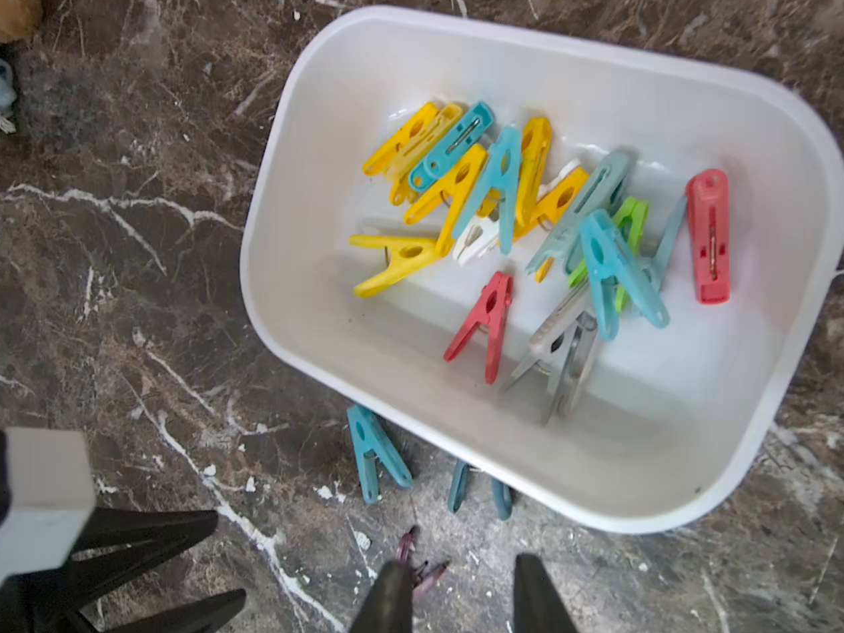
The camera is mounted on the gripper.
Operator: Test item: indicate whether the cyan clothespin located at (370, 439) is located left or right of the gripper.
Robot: Left, no doubt.
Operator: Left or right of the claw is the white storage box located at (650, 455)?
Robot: The answer is right.
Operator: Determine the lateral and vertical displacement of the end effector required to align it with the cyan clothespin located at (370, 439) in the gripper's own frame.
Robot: Aligning the claw with the cyan clothespin located at (370, 439) in gripper coordinates takes 5.5 centimeters to the left and 8.8 centimeters down.
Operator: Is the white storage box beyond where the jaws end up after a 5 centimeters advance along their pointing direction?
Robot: yes
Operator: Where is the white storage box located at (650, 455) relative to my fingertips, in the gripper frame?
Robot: It's 8.9 centimeters to the right, 5.8 centimeters down and 10.3 centimeters forward.
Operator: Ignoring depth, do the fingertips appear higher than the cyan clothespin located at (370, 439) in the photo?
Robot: No.
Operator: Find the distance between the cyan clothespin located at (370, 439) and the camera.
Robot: 26.9 centimeters or so.
